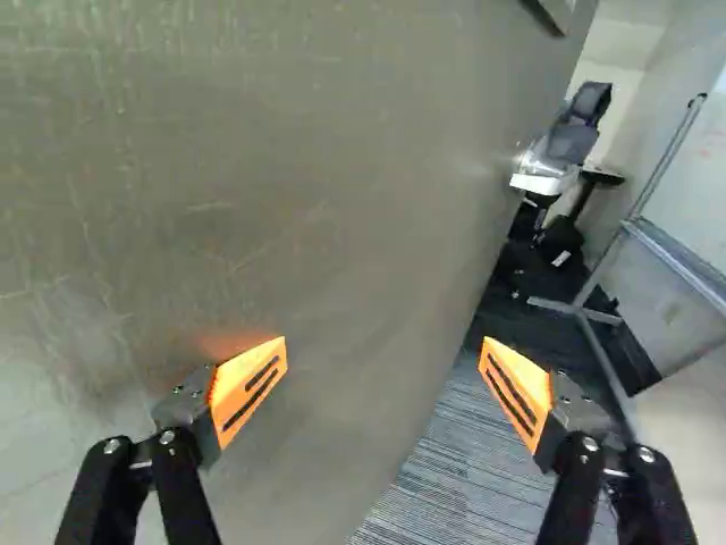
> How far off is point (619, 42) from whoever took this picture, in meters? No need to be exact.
Roughly 1.97 m.
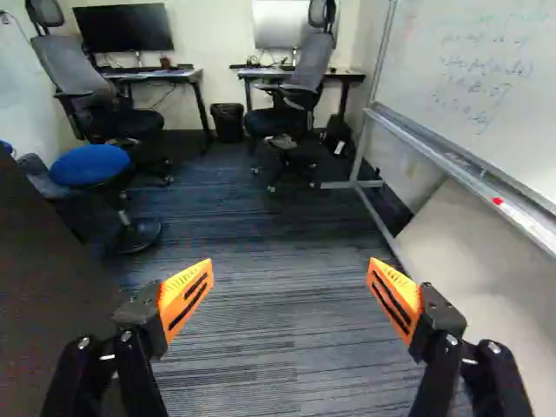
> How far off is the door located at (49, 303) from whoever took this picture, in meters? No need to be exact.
Roughly 0.50 m.
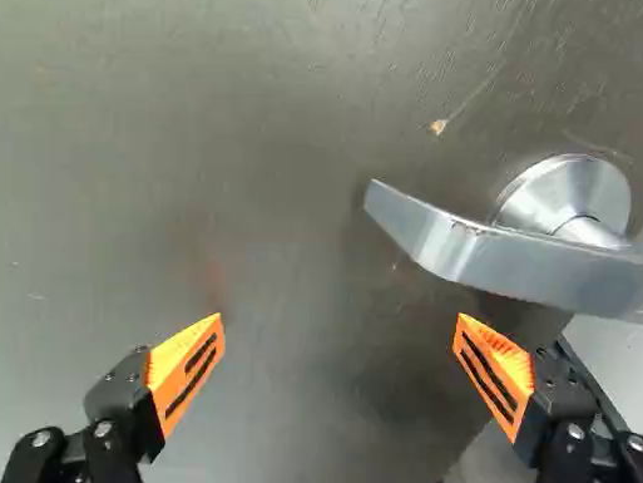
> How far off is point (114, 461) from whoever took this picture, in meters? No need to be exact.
Roughly 0.09 m.
